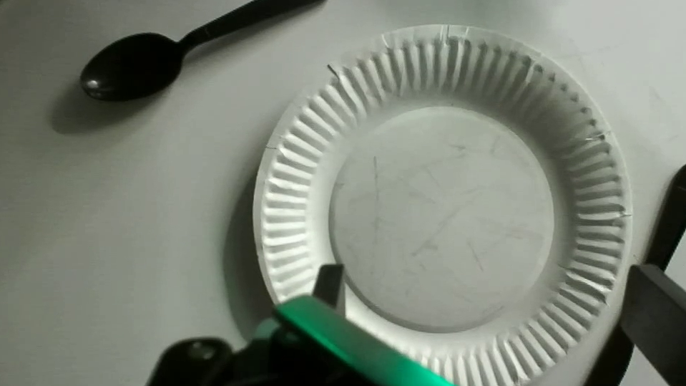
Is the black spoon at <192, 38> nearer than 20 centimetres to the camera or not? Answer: Nope.
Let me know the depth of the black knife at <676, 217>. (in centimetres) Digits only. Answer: 32.2
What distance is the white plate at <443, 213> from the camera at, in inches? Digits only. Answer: 12.9
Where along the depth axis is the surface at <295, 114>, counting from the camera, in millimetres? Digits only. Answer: 320
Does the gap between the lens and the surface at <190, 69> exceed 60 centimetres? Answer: Nope.
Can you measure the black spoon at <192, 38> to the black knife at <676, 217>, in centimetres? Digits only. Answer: 32.4
